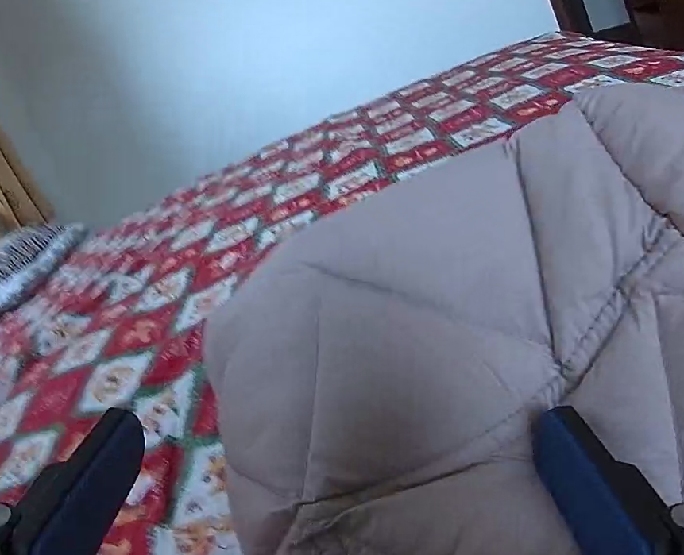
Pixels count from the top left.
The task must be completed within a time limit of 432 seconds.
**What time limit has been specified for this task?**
The specified time limit is 432 seconds.

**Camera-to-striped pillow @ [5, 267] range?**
approx. 114.6 cm

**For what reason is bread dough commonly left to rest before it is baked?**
It is left to rest so that the yeast can produce gas and make the dough rise.

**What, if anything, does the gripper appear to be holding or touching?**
The right finger appears to be touching the greyish-beige quilted fabric.

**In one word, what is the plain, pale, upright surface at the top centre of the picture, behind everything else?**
Wall

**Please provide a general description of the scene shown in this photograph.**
A padded, greyish-beige quilted item lies on a surface covered with a red, white and green diamond-patterned cloth. Two dark gripper fingers extend into view from the bottom of the picture, and a pale backdrop fills the upper part.

